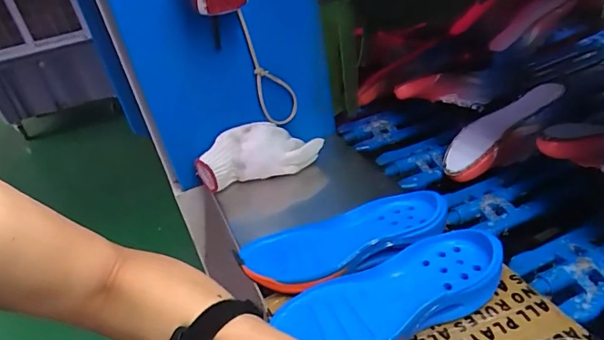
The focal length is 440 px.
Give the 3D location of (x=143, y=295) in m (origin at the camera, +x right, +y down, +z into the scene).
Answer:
(-0.117, 0.092, 0.324)

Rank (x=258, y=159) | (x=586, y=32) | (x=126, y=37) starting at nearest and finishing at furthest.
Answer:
(x=126, y=37)
(x=258, y=159)
(x=586, y=32)

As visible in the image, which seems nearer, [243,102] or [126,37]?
[126,37]

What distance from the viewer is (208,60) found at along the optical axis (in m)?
0.63

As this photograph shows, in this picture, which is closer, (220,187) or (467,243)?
(467,243)

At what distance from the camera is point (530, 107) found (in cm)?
66.1

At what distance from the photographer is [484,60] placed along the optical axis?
3.143 feet

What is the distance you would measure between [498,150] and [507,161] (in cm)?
3.4

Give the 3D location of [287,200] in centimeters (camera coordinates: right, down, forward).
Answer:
(-2.2, 4.8, 68.8)

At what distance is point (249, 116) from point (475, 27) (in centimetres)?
75.4

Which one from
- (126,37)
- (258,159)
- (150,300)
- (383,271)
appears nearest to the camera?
(150,300)

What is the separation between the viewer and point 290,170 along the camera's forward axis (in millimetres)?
666

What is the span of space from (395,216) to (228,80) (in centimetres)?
31.2

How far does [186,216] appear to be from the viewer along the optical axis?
0.72 m

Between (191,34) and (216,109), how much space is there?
0.11 metres

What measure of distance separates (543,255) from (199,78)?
0.50 metres

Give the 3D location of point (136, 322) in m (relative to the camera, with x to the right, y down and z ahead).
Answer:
(-0.121, 0.112, 0.324)

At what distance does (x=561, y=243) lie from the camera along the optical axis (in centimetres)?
52.2

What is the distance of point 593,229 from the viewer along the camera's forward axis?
1.785 ft

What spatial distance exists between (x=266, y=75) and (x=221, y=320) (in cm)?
42.8

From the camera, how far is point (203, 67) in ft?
2.07

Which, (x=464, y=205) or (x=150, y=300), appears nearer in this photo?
(x=150, y=300)

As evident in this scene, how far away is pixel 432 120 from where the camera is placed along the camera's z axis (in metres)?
0.82
